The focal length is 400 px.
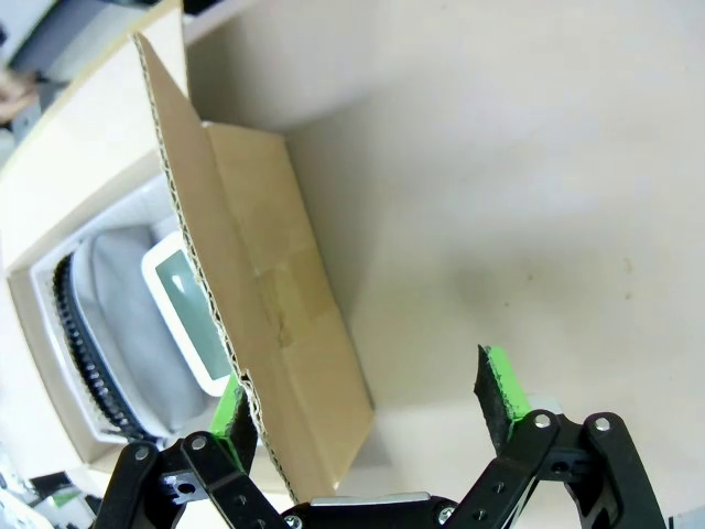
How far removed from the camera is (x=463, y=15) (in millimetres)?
242

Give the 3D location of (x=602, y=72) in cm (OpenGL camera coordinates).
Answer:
(17.5, 14.1, -21.9)

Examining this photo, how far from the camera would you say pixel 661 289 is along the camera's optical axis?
23.7 cm

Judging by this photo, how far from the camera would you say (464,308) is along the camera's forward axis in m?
0.291

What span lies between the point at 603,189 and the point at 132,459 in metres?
0.298

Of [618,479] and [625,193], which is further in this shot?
[625,193]

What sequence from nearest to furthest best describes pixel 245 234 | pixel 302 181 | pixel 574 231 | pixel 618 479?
1. pixel 618 479
2. pixel 245 234
3. pixel 574 231
4. pixel 302 181

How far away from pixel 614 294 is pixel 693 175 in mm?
111

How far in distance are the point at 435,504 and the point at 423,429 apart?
263mm

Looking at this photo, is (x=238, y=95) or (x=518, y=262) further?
(x=238, y=95)

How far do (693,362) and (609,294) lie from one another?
0.346 feet

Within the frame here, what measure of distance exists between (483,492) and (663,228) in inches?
10.27

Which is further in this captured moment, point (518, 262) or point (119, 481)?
point (518, 262)

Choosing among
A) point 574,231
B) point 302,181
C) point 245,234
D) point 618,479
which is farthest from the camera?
point 302,181

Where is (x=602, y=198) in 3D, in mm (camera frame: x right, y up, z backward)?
(174, 52, -241)

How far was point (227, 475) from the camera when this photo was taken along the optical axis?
0.279 feet

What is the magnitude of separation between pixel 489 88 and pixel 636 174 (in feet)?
0.399

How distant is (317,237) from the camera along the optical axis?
0.316 meters

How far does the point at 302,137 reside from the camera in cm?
30.2

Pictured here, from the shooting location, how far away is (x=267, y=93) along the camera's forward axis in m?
0.303

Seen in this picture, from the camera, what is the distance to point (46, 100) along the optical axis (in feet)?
3.482

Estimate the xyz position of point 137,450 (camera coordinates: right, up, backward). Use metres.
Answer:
(-0.059, -0.049, -0.092)

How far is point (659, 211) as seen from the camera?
227mm
